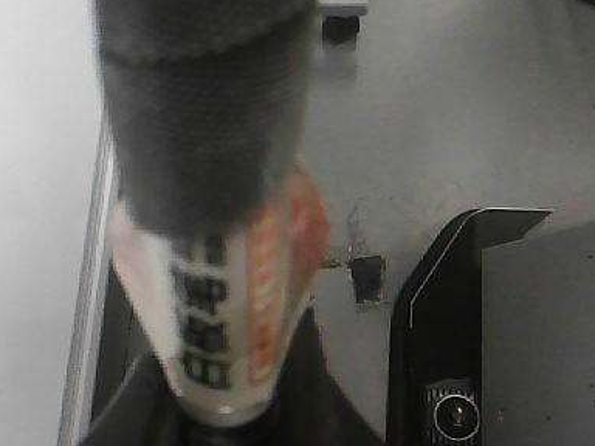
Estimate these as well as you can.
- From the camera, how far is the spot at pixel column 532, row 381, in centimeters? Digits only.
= 73.7
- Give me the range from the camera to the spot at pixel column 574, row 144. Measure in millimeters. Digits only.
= 1137
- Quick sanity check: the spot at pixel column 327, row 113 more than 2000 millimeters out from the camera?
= no
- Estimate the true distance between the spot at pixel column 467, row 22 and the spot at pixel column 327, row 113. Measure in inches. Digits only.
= 10.1
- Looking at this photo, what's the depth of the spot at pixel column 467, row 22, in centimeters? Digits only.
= 120.1
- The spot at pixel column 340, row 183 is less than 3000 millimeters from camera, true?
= yes
